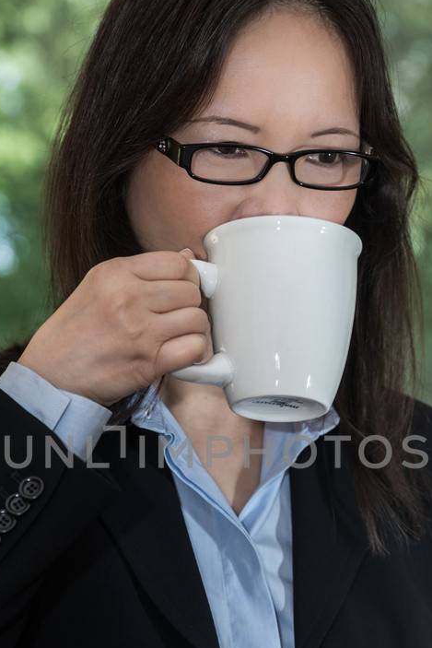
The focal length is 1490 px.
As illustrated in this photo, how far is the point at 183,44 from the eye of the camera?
4.39 feet

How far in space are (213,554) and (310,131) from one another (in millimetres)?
373

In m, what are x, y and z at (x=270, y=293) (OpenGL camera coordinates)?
(0.04, 0.02, -1.04)

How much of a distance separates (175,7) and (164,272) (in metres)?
0.39

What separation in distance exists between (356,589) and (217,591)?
14 cm

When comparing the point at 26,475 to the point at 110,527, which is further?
the point at 110,527

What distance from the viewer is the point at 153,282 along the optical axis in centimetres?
105

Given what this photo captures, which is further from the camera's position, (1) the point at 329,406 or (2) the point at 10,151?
(2) the point at 10,151

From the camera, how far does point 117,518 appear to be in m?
1.22

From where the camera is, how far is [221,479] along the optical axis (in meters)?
1.37

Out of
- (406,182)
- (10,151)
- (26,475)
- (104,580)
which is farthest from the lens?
(10,151)

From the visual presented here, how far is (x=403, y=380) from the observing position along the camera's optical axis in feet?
5.04

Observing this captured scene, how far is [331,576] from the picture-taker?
126cm

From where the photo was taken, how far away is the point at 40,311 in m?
1.98

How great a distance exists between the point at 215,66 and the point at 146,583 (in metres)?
0.46

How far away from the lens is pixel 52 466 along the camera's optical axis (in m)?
1.04

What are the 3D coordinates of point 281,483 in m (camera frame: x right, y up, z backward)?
(0.06, -0.15, -1.35)

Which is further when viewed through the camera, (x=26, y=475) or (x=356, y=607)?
(x=356, y=607)

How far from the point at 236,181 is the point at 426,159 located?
35.8 inches

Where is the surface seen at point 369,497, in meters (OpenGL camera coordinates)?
(0.14, -0.16, -1.37)

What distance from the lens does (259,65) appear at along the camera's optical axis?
52.5 inches

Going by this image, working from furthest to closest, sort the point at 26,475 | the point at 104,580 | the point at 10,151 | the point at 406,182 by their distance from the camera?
the point at 10,151 > the point at 406,182 > the point at 104,580 > the point at 26,475

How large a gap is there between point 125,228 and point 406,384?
34cm
